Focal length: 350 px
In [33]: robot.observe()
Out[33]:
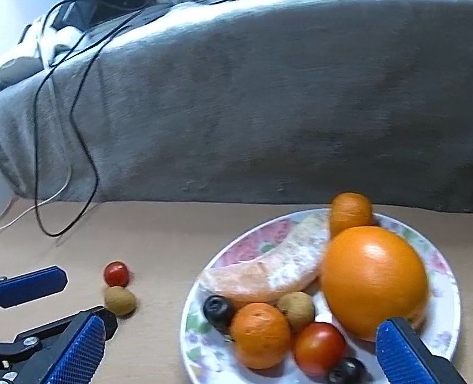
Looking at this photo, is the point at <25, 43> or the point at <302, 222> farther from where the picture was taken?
Of the point at <25, 43> and the point at <302, 222>, the one with the larger depth is the point at <25, 43>.
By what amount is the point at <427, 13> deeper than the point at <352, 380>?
Depth-wise, the point at <427, 13> exceeds the point at <352, 380> by 28 millimeters.
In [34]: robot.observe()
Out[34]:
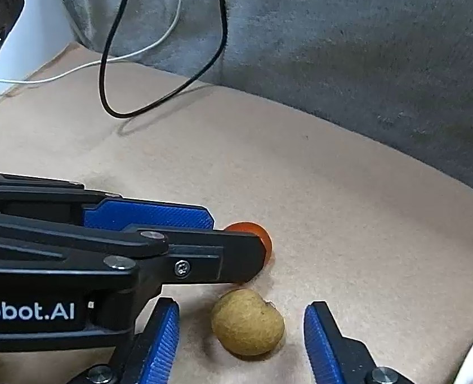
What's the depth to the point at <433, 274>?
The distance between the lens and the point at <433, 274> is 140 millimeters.
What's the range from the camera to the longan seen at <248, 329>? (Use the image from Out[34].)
The longan seen at <248, 329> has a depth from the camera of 117 millimeters.
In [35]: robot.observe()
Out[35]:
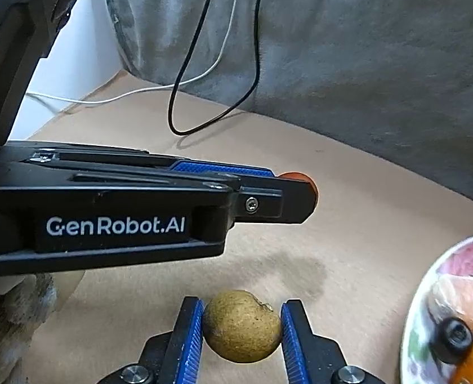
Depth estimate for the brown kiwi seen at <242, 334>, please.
Relative to the camera, the brown kiwi seen at <242, 334> sits at a depth of 102 millimeters.
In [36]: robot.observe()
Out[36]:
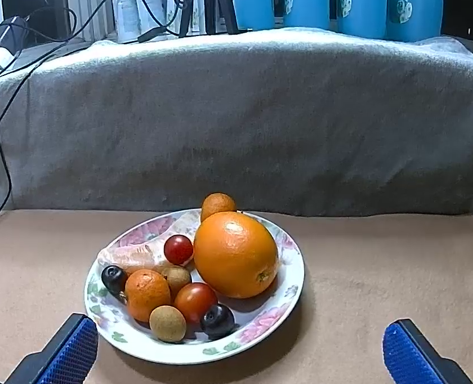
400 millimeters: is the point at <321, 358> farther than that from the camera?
no
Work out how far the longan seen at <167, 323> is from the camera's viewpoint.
In this image, the depth of the longan seen at <167, 323> is roughly 223 millimeters.
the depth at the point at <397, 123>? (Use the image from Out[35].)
The range from the camera to the point at <397, 123> is 251 millimeters.
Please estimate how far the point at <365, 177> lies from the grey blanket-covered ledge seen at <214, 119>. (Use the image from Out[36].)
The distance separating the point at <365, 177> and the grey blanket-covered ledge seen at <214, 119> is roughly 167 millimeters.
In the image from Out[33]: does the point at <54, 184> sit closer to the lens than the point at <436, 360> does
no
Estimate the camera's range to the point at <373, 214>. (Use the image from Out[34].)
The depth of the point at <373, 214> is 168 millimeters.
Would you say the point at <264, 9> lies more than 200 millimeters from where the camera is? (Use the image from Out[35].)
yes
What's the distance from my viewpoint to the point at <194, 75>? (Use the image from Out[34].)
The camera depth at the point at <194, 75> is 279 millimeters.
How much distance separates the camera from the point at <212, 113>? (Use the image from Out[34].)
The point at <212, 113> lies at roughly 240 millimeters from the camera.
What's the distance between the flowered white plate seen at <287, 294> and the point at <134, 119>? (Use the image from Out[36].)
The direct distance between the flowered white plate seen at <287, 294> and the point at <134, 119> works out to 233 millimeters.
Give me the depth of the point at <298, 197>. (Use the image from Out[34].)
From the lens, the point at <298, 197> is about 180 millimeters away.
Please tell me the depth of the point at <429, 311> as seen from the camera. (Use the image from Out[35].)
From the lens, the point at <429, 311> is about 150 millimeters away.
